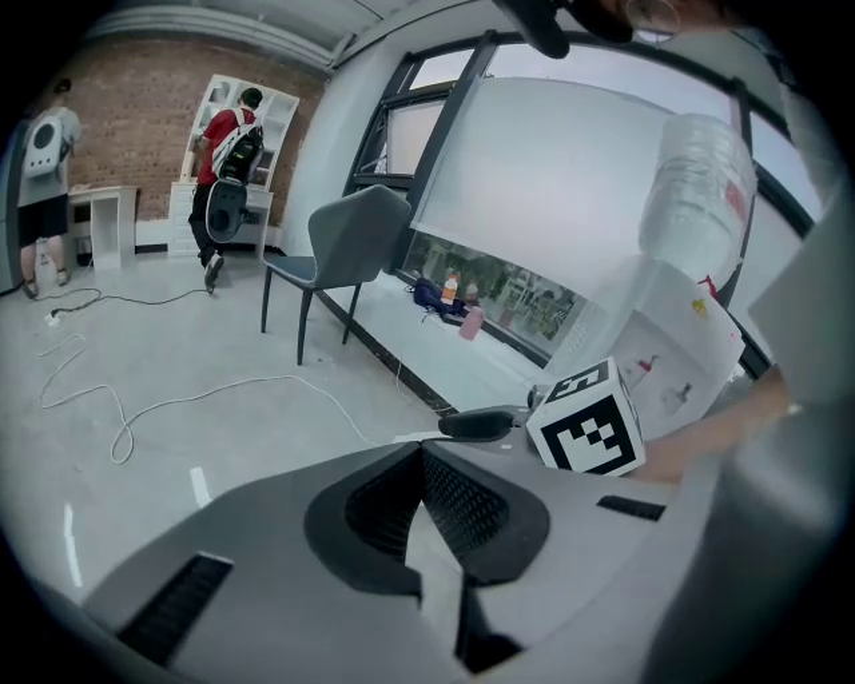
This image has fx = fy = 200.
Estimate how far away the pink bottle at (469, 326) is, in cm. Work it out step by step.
True size ≈ 14.4 cm
Edges: (463, 337), (481, 309)
Size in pixels = √((481 - 463)² + (337 - 309)²) = 33 px
Distance = focal length · true size / size in pixels = 200 · 14.4 / 33 = 87.3 cm
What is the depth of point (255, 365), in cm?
75.5
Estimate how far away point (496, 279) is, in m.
1.068
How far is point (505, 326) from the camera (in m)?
1.081
